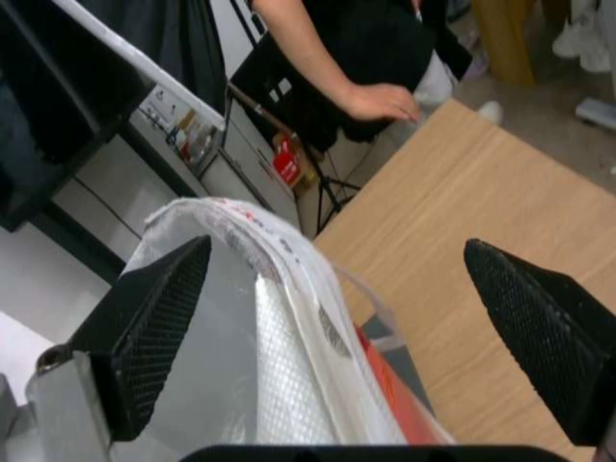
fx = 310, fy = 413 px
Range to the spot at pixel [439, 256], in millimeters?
Roughly 405 millimeters from the viewpoint.
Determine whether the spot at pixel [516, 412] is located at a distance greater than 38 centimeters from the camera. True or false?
False
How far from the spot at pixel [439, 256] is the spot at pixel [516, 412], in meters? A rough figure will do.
Around 0.17 meters.
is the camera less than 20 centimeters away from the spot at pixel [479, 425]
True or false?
False
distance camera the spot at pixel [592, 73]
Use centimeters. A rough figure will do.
Looks like 129 centimeters.
